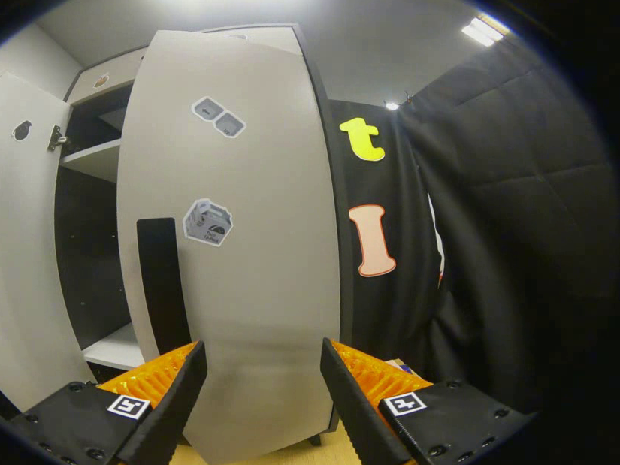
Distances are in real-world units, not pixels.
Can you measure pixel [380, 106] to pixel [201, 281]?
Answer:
It's about 54.8 in.
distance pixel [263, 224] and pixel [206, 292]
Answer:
My estimate is 4.7 in.
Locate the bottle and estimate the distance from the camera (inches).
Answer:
The camera can't see the bottle from here.
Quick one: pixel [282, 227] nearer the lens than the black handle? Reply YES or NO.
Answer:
NO
